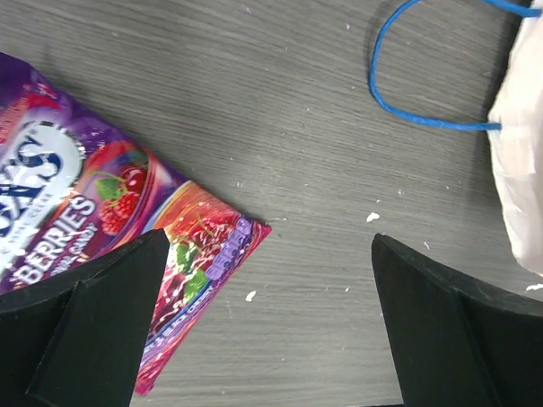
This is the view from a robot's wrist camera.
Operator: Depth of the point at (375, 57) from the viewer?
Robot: 0.215 meters
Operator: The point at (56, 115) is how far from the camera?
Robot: 0.163 meters
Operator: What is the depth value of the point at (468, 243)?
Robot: 0.304 meters
